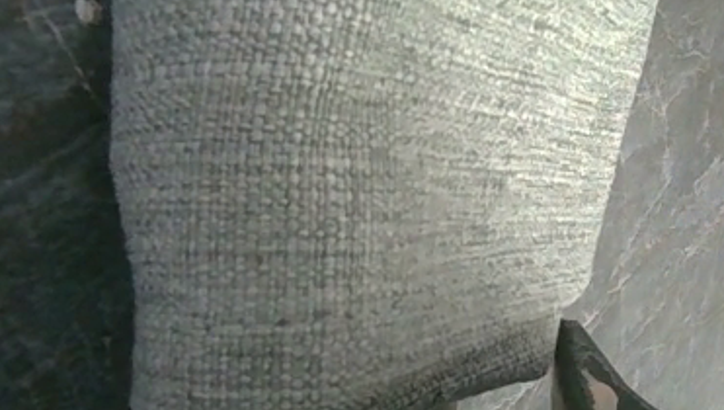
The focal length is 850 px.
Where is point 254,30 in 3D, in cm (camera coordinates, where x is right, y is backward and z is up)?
(-0.9, -7.9, 1.6)

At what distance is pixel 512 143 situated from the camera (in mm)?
102

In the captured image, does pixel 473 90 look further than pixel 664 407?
No

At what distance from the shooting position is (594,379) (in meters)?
0.108

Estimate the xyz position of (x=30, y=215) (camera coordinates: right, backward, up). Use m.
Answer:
(-0.032, -0.089, -0.001)

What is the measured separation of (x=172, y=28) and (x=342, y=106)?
0.054 ft

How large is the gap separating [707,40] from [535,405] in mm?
107

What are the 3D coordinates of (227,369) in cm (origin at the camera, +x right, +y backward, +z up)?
(-1.2, -8.4, -1.6)

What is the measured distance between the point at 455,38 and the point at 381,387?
38mm

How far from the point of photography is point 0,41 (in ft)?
0.274

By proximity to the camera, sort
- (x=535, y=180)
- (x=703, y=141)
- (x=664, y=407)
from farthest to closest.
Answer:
(x=664, y=407)
(x=703, y=141)
(x=535, y=180)

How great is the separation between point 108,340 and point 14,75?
0.031 meters

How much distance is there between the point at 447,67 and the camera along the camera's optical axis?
0.295 feet

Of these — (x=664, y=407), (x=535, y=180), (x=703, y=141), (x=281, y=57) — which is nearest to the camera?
(x=281, y=57)

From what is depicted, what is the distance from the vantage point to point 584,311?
0.646ft

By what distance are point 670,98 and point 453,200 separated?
0.437 feet

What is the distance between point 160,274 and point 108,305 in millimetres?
18

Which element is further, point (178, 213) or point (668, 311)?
point (668, 311)

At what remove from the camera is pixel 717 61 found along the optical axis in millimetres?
224

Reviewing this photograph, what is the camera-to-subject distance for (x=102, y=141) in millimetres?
94

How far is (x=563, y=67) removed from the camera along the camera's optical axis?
10.8 cm

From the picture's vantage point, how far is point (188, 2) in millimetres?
80
